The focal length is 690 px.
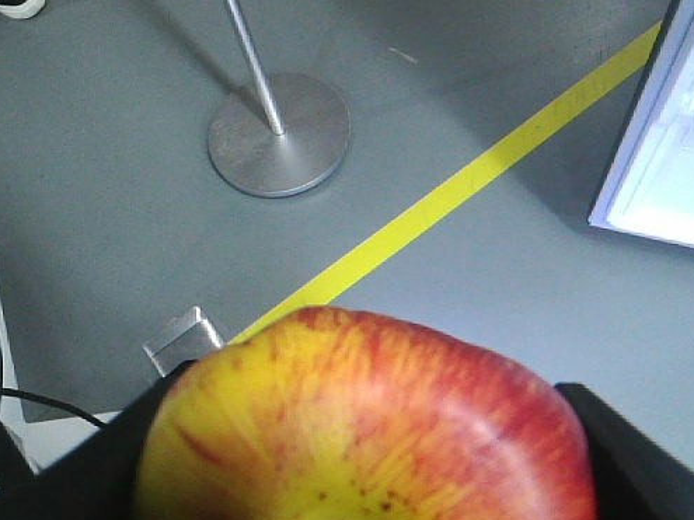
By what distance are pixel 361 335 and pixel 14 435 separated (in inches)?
16.89

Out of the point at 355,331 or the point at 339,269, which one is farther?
the point at 339,269

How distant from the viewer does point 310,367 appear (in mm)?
93

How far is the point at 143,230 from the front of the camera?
1.334 m

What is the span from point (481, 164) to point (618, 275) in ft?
1.058

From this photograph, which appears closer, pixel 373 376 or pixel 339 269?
pixel 373 376

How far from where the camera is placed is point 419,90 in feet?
4.564

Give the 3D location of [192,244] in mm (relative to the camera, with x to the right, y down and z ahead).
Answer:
(-287, -29, 1307)

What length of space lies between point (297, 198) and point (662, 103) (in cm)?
69.8

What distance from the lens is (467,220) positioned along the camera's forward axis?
125.2 cm

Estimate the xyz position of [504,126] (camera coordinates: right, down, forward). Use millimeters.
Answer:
(305, -259, 1328)

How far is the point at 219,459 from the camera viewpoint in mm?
89

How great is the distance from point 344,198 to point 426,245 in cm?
18.7

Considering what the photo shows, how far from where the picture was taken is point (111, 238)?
133.5cm

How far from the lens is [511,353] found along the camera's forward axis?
1138mm

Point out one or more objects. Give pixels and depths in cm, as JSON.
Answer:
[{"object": "apple", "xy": [377, 436], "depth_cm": 8.8}]

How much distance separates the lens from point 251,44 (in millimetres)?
1163

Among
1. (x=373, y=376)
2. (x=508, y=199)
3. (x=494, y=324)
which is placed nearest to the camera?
(x=373, y=376)
